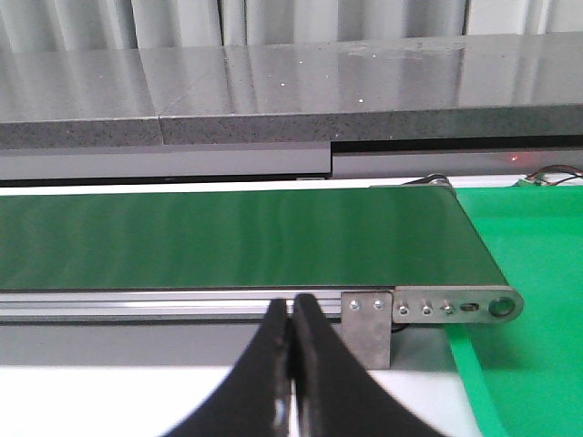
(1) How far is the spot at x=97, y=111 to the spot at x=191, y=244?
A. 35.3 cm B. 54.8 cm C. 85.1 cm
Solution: A
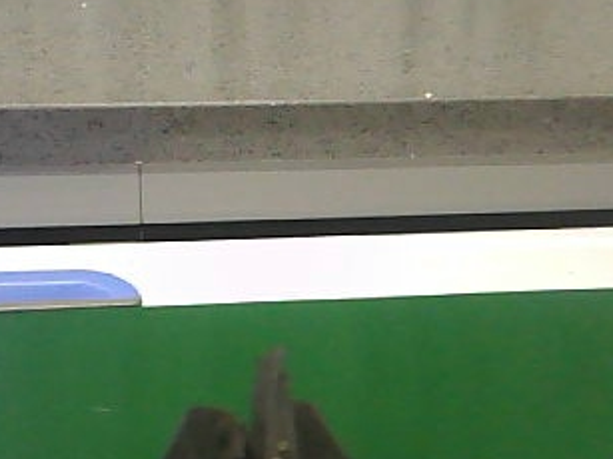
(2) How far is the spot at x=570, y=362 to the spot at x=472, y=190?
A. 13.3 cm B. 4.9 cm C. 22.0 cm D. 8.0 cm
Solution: C
